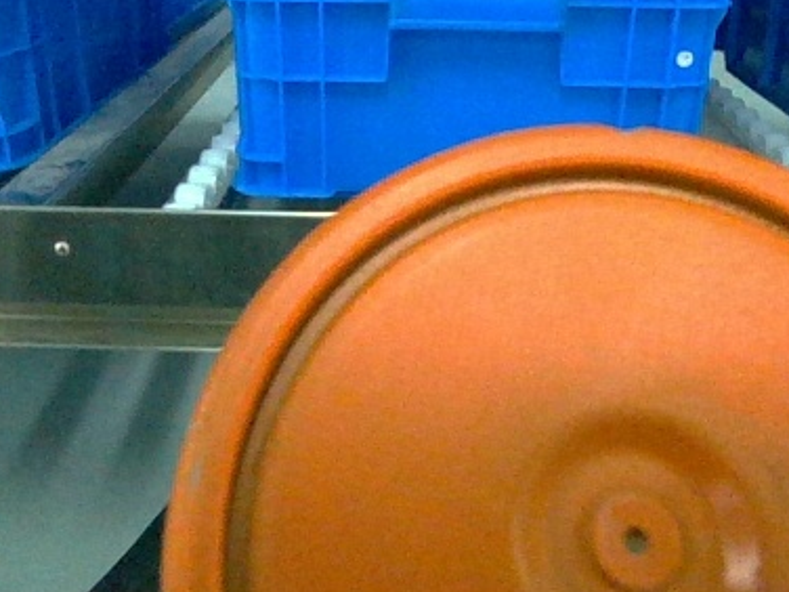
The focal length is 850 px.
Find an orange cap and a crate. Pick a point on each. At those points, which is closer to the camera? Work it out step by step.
Orange cap: at (611, 431), depth ≈ 8.9 cm
Crate: at (473, 32), depth ≈ 51.2 cm
Depths: 8.9 < 51.2
Closer to the camera: orange cap
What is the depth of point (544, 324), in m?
0.09
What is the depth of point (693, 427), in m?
0.09
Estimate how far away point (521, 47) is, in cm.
51.6
